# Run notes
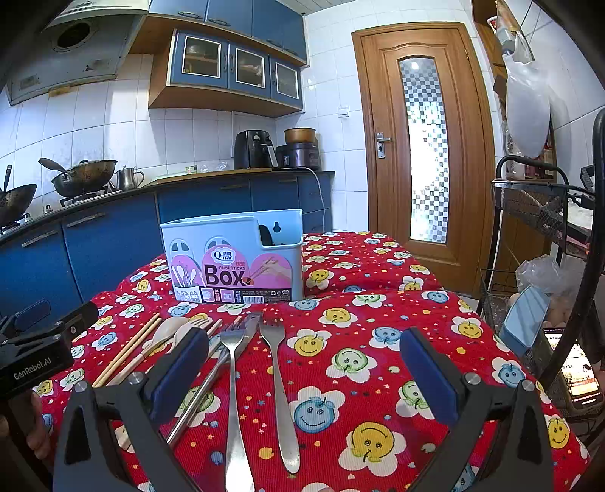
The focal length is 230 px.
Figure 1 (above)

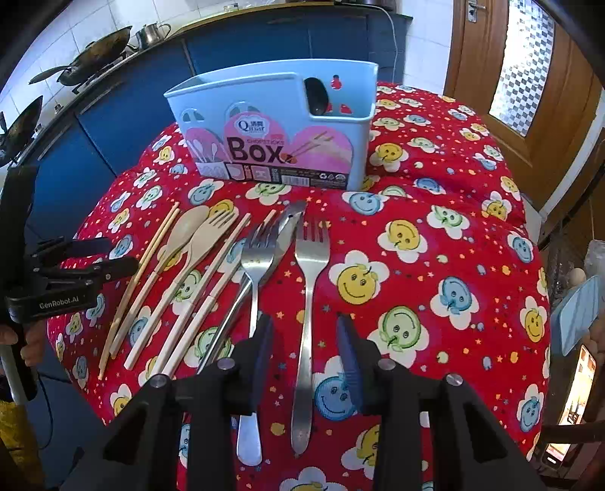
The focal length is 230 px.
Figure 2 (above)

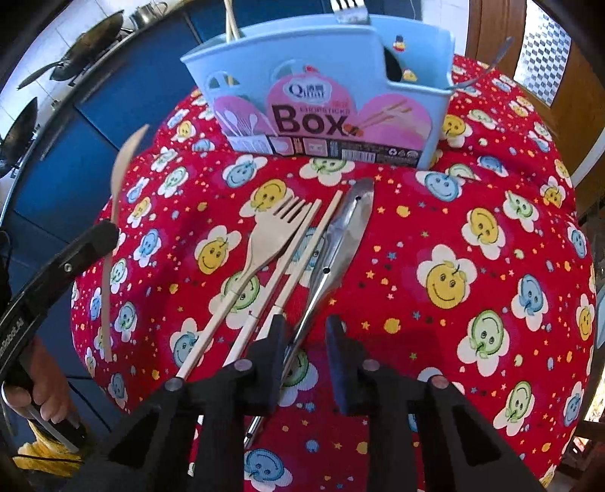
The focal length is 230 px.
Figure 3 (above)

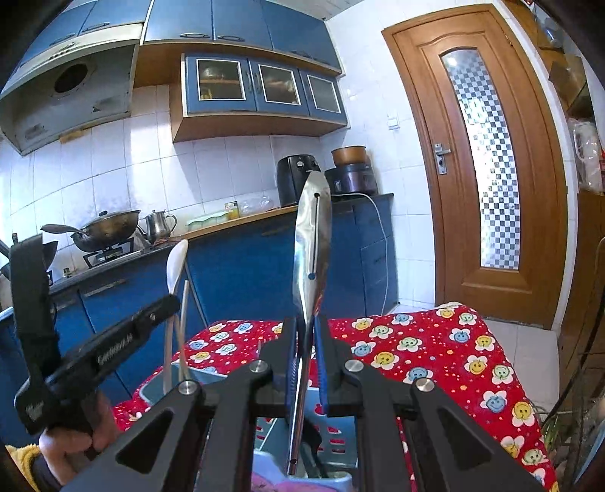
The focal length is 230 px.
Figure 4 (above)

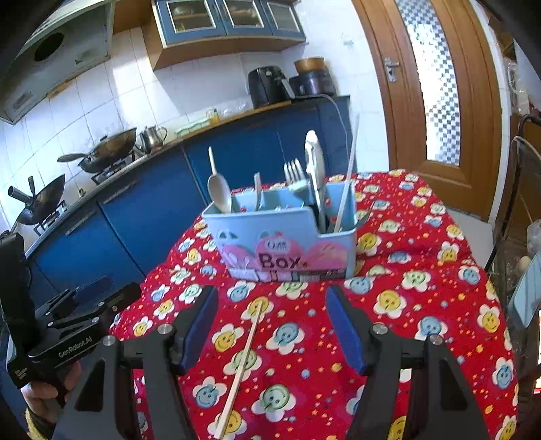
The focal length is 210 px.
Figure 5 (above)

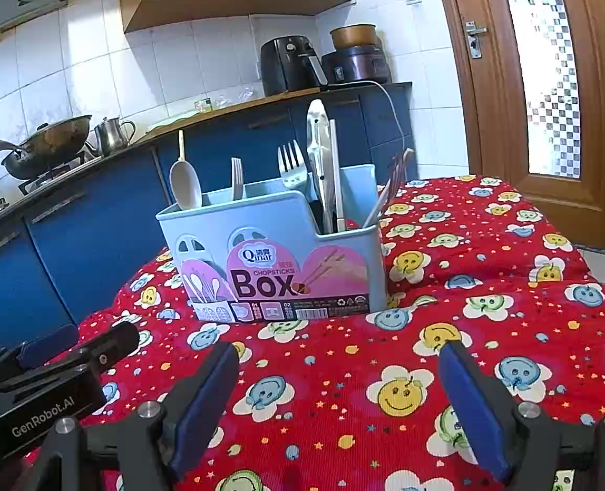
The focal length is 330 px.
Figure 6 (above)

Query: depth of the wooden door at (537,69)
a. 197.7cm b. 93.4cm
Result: b.
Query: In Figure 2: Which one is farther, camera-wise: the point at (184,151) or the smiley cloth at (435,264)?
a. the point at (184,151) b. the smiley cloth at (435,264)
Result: a.
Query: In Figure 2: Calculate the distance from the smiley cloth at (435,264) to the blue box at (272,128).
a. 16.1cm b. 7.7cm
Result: a.
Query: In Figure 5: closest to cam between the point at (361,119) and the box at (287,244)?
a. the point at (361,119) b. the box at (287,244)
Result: b.
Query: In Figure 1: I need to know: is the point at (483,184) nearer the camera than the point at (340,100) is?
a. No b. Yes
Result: b.
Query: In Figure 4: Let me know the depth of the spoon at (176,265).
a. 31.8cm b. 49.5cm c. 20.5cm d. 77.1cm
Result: c.
